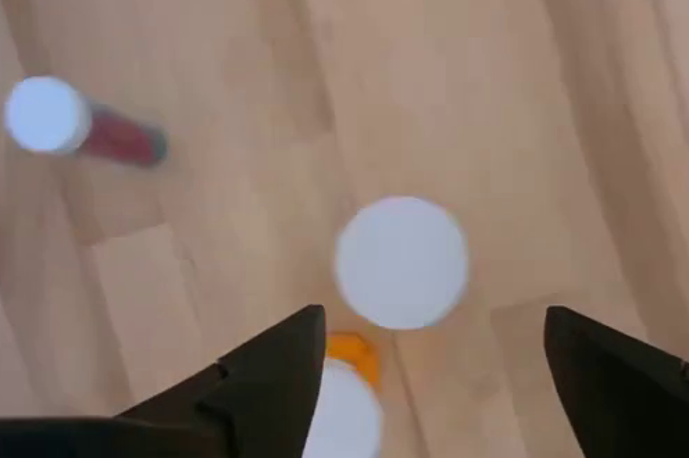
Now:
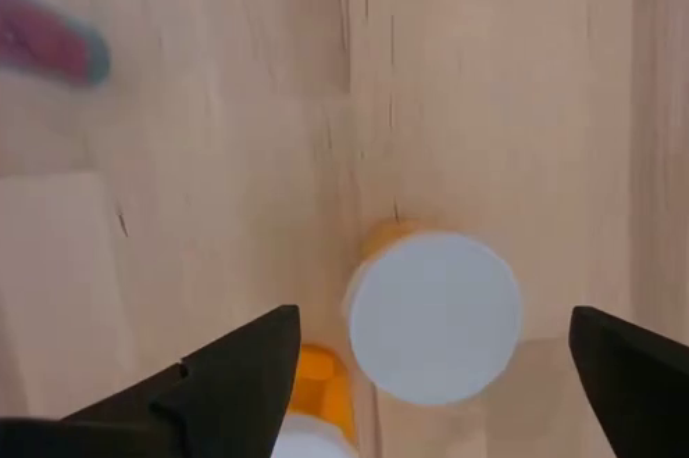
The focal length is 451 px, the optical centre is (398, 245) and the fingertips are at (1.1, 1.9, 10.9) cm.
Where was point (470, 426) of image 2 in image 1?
[494, 384]
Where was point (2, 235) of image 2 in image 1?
[109, 281]
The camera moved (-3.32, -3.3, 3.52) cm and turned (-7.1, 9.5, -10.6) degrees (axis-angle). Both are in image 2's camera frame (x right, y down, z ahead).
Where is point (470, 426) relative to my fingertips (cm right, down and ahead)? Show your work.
Same point in image 1: (494, 384)
Lens distortion: small
With the camera's turn undone = (494, 384) rotated by (7.1, -9.5, 10.6) degrees = (396, 331)
Shift in y = 331 - 426 = -95 px
Pixels from centre = 331 - 245 = 86 px
Depth = (focal length * move down - pixels from centre * move ahead) / shift = (451 * (-3.3) - 86 * 3.52) / (-95) = (-1488.3 - 302.72) / (-95) = -1791.02 / (-95) = 18.9 cm
Right of the camera = (x - centre x) * depth / focal length = (470 - 398) * 18.9 / 451 = 3.0 cm
Down from the camera = (y - centre y) * depth / focal length = (426 - 245) * 18.9 / 451 = 7.6 cm
From the fingertips = (right, down, depth) - fingertips = (3.0, 7.6, 18.9) - (1.1, 1.9, 10.9) = (1.9, 5.7, 8.0) cm
Between the fingers? no
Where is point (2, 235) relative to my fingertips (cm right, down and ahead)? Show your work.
Same point in image 1: (109, 281)
Lens distortion: small
With the camera's turn undone = (109, 281) rotated by (7.1, -9.5, 10.6) degrees = (-9, 157)
Shift in y = 157 - 235 = -78 px
Pixels from centre = 157 - 245 = -88 px
Depth = (focal length * move down - pixels from centre * move ahead) / shift = (451 * (-3.3) - (-88) * 3.52) / (-78) = (-1488.3 - (-309.76)) / (-78) = -1178.54 / (-78) = 15.1 cm
Right of the camera: about -13.4 cm
Down from the camera: about -0.4 cm
From the fingertips = (right, down, depth) - fingertips = (-13.4, -0.4, 15.1) - (1.1, 1.9, 10.9) = (-14.5, -2.3, 4.2) cm
Between the fingers? no
